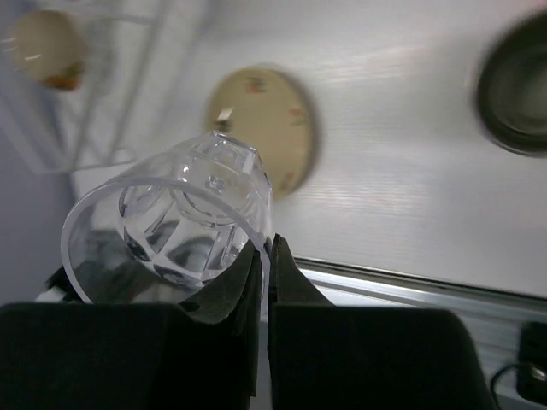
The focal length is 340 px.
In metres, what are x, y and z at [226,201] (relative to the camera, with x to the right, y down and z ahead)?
(-0.020, -0.001, 0.128)

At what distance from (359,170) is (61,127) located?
0.647m

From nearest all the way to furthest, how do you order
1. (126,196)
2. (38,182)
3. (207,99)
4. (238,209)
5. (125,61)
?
(238,209) → (126,196) → (207,99) → (125,61) → (38,182)

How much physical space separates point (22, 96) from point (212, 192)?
28.88 inches

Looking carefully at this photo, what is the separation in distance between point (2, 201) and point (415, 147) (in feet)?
2.391

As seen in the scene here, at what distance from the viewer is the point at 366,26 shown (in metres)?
0.303

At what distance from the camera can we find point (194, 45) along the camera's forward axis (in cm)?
42.8

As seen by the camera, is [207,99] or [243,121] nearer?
[243,121]

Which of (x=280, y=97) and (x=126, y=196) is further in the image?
(x=280, y=97)

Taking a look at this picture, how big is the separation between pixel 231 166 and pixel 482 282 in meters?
0.258

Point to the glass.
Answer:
(171,226)

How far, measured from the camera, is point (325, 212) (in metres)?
0.371

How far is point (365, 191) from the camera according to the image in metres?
0.339

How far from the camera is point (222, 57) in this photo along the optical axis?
406 mm

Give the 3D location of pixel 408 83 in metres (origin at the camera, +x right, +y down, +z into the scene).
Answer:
(0.113, -0.106, 0.293)

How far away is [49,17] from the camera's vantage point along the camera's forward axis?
0.462 m

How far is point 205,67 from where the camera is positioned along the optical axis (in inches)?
16.72

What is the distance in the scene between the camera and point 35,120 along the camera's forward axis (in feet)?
2.183
